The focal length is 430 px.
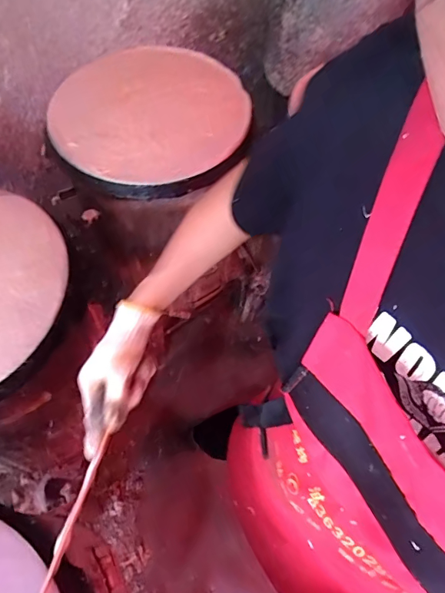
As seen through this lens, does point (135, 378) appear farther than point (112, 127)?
No

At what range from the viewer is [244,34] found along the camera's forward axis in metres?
1.522

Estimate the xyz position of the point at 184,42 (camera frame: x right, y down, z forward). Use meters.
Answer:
(-0.125, -0.835, 1.408)

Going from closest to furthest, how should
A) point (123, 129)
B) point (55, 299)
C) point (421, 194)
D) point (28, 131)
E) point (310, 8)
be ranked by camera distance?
point (421, 194) < point (55, 299) < point (123, 129) < point (310, 8) < point (28, 131)

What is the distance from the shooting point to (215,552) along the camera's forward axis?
125.4 centimetres

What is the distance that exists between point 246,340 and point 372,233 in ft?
4.330

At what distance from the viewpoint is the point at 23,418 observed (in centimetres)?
66.0

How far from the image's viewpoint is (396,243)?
0.255 m

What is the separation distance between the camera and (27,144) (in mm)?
1391

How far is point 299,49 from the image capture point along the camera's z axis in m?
1.252

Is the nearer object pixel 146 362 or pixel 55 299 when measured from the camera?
pixel 146 362

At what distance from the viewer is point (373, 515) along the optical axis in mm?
309

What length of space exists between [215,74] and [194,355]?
0.899m

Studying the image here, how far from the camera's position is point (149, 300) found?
1.625 feet

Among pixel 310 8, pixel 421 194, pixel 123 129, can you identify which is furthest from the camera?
pixel 310 8

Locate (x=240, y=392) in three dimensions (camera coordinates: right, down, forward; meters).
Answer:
(0.061, 0.334, 1.498)

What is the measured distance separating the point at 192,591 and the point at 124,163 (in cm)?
113.0

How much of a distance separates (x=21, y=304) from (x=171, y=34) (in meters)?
1.162

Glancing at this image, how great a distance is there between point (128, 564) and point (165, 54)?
4.189ft

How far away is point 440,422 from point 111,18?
1.391m

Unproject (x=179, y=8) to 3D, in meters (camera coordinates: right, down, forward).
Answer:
(-0.134, -0.896, 1.328)

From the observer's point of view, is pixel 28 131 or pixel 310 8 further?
pixel 28 131

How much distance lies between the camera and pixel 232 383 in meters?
1.507
